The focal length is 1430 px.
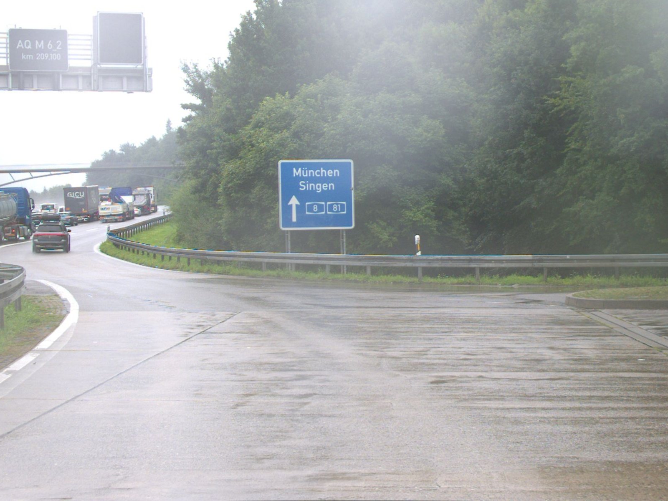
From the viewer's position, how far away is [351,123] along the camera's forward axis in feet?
169

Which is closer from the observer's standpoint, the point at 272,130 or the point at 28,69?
the point at 28,69

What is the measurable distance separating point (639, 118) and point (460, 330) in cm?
3040

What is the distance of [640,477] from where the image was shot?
849 centimetres

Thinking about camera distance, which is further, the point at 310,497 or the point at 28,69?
the point at 28,69

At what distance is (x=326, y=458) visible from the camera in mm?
9186

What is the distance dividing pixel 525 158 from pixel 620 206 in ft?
48.5

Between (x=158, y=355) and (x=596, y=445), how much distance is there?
7.41m

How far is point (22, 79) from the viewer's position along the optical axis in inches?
1699

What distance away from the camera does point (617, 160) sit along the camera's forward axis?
5215cm

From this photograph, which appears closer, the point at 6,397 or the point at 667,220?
the point at 6,397

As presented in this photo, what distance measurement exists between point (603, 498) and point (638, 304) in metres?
18.1

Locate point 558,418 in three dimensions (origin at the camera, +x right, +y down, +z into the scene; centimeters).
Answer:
(173, 128, 1102)

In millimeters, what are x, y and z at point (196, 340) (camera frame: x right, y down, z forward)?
(-1749, 1136, 18195)

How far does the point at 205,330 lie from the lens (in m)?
19.8

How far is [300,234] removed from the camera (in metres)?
52.6

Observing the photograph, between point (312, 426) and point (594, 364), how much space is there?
563 cm

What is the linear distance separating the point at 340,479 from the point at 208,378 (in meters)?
5.70

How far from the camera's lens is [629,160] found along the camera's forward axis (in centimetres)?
5195

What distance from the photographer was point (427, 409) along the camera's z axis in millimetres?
11415

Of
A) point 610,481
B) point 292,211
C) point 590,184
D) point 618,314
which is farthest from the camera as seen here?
point 590,184

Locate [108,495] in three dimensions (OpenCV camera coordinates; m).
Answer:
(-1.25, 1.35, 7.94)

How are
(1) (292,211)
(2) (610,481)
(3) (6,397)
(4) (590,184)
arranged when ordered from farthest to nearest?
(4) (590,184)
(1) (292,211)
(3) (6,397)
(2) (610,481)
